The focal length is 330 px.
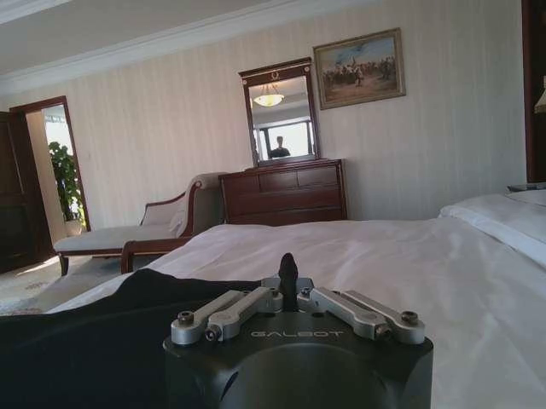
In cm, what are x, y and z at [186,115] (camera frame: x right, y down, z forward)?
(-92.7, -103.0, 373.0)

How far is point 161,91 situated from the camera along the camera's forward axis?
3.771 m

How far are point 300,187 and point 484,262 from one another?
230.8 centimetres

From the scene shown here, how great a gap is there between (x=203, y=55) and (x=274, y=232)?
293.6 centimetres

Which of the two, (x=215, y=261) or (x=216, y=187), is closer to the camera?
(x=215, y=261)

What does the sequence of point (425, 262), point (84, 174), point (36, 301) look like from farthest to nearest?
point (84, 174) > point (36, 301) > point (425, 262)

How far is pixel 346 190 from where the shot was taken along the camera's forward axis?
336.5 centimetres

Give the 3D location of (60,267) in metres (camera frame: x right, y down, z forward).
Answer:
(-2.481, 0.724, 3.945)

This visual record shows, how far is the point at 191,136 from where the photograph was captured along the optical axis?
3748 millimetres

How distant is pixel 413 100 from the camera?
3.085 m

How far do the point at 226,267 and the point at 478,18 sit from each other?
3.257 m

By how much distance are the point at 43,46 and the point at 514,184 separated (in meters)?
4.856

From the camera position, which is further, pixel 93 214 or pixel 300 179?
pixel 93 214

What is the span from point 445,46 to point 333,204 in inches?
68.04

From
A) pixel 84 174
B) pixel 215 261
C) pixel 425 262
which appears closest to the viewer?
pixel 425 262

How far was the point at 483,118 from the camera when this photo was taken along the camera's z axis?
2944 mm

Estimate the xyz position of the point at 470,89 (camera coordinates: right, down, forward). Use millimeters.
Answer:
(1787, -1046, 2942)

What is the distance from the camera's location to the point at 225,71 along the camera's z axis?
3530 mm

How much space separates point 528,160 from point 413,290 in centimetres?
300.0

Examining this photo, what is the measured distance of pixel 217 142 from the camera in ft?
12.060

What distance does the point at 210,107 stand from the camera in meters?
3.640

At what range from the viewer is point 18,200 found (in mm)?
4300

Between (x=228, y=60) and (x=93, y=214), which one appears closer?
(x=228, y=60)
